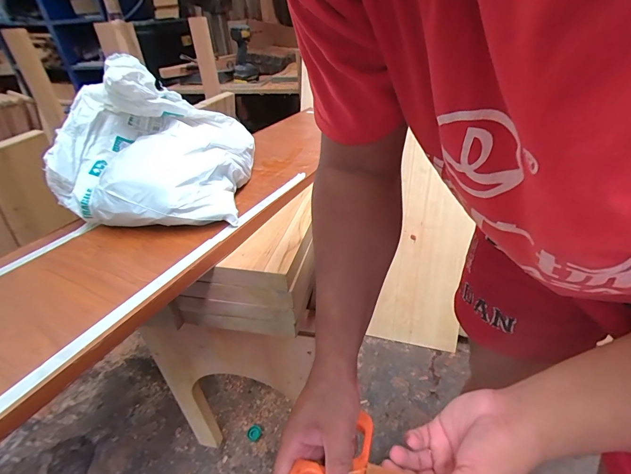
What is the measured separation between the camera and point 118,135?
21.81 inches

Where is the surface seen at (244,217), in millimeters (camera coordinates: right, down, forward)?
(-114, -31, 532)

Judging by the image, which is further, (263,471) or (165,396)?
(165,396)

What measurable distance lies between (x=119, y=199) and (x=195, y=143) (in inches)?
6.50

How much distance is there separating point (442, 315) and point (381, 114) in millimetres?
989

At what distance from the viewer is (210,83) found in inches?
51.73

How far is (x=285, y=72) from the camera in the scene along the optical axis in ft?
5.103

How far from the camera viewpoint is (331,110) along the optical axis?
0.998 ft

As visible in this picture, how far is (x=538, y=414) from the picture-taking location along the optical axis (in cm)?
26.8

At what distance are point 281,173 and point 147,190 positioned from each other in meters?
0.276

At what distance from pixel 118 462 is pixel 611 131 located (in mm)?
1222

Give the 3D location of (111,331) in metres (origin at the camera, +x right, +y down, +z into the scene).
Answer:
(-0.216, 0.100, 0.351)

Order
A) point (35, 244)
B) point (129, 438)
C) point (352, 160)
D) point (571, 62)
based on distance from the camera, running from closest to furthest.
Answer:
point (571, 62), point (352, 160), point (35, 244), point (129, 438)

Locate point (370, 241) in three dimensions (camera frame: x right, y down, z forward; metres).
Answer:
(0.059, 0.004, 0.357)

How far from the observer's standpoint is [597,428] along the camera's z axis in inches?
9.53

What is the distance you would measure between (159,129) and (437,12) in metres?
0.502

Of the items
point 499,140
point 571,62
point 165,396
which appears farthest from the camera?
point 165,396

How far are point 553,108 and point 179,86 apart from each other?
189.8 cm

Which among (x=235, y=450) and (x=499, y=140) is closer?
(x=499, y=140)

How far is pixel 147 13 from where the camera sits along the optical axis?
207.9 cm

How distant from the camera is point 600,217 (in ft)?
0.591

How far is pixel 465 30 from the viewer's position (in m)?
0.194

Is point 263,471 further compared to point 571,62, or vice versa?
point 263,471
